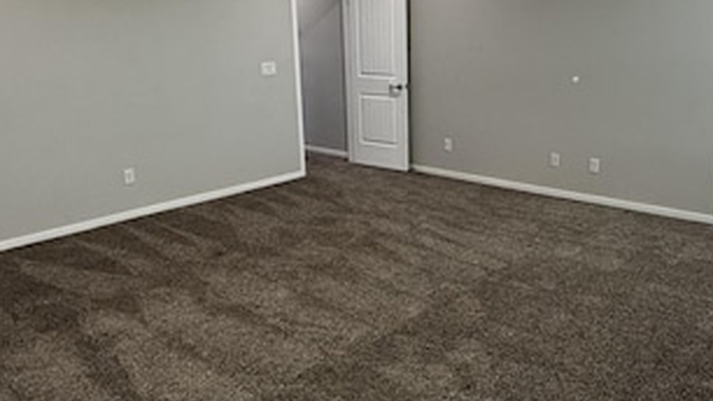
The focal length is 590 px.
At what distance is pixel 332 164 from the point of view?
6.91 metres

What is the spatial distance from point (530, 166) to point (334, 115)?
2.71 meters

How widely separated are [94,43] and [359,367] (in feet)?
11.2

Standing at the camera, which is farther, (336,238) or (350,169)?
(350,169)

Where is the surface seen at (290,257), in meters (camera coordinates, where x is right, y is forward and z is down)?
(-0.44, 4.14, 0.39)

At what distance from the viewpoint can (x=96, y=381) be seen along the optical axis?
279 cm

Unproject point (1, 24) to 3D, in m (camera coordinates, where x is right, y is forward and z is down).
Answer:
(-2.42, 4.24, -1.22)

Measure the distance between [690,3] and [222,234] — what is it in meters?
4.02

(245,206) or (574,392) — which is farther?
(245,206)

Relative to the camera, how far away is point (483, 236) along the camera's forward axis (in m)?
4.39

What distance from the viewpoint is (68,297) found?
3.67 metres

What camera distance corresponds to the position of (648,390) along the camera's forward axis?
2.47 m

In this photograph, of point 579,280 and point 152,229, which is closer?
point 579,280

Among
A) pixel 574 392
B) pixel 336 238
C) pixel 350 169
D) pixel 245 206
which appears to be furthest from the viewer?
pixel 350 169

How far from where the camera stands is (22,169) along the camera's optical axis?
4519 millimetres

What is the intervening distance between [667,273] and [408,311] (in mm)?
1713

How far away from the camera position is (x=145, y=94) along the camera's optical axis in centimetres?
506

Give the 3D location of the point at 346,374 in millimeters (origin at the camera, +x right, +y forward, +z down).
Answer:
(-34, 2737, 791)

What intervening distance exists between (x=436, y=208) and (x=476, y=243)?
0.91 meters

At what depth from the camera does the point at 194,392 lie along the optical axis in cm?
267

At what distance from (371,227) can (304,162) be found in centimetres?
200

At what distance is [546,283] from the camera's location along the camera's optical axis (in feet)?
11.6

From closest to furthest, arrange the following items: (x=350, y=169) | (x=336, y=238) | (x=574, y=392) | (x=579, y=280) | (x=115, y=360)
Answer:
1. (x=574, y=392)
2. (x=115, y=360)
3. (x=579, y=280)
4. (x=336, y=238)
5. (x=350, y=169)
